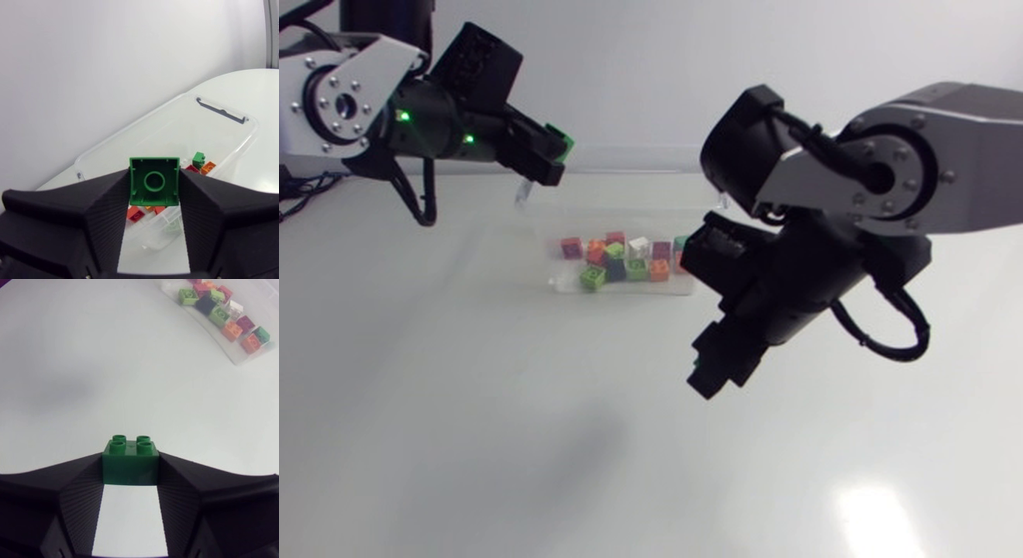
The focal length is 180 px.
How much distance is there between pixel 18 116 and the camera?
0.430 metres

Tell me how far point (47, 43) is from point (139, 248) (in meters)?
0.553

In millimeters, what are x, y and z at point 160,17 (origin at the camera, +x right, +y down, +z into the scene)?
(66, -434, 515)

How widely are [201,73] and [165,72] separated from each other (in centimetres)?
22.7

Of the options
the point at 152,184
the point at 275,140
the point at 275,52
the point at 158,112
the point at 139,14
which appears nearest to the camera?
the point at 152,184

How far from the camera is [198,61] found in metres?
0.706

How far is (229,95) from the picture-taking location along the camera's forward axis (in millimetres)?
610

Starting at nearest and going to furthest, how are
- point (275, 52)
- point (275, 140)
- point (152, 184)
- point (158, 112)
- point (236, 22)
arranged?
point (152, 184) < point (158, 112) < point (275, 140) < point (275, 52) < point (236, 22)

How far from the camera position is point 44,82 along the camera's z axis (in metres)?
0.433

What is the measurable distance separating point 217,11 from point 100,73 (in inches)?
25.74

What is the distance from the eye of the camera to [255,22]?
81.0cm

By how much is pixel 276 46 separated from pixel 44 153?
1.140 m

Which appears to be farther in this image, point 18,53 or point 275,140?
point 275,140

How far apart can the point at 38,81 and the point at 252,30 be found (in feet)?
4.078

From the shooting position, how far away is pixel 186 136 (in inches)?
15.89

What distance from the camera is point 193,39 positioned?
63.5cm

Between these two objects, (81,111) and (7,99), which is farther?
(81,111)

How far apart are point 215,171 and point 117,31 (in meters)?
0.493

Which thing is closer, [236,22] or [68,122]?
[68,122]

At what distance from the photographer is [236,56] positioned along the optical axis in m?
0.838

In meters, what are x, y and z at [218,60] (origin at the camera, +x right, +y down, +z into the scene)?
(0.406, -0.407, 0.772)

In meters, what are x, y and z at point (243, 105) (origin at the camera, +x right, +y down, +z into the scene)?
(0.370, -0.120, 0.543)

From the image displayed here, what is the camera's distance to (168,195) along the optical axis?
0.106m
